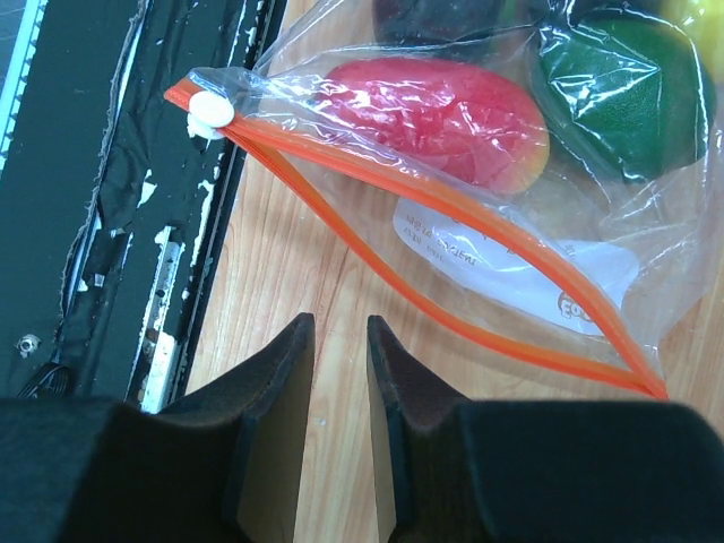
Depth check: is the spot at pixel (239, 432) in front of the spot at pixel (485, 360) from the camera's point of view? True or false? True
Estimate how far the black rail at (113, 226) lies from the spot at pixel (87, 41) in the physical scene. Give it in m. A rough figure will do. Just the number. 0.11
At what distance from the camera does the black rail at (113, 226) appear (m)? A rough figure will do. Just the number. 0.25
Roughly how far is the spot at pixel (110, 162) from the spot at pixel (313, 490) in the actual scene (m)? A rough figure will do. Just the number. 0.22
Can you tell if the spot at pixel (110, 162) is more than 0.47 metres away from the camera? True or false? False
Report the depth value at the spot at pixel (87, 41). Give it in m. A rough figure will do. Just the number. 0.25
